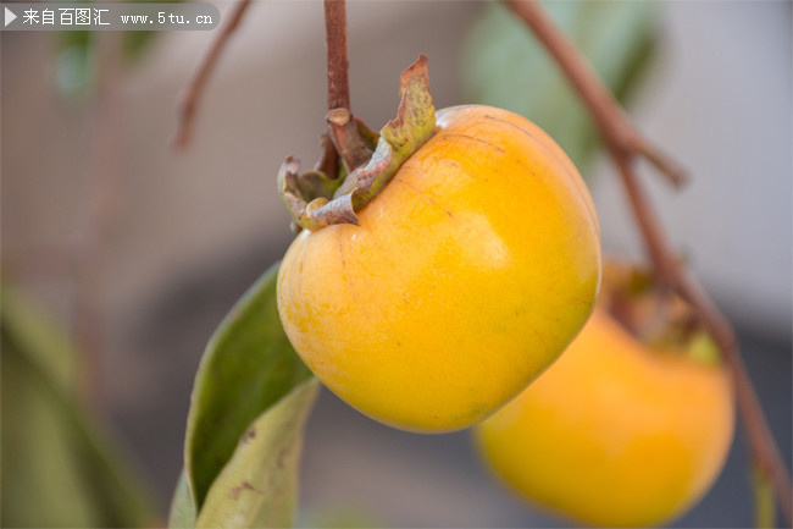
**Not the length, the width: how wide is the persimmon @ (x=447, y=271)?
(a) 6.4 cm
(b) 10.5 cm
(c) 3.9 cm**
a

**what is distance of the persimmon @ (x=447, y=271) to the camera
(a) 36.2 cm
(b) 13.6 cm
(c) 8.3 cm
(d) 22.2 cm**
d

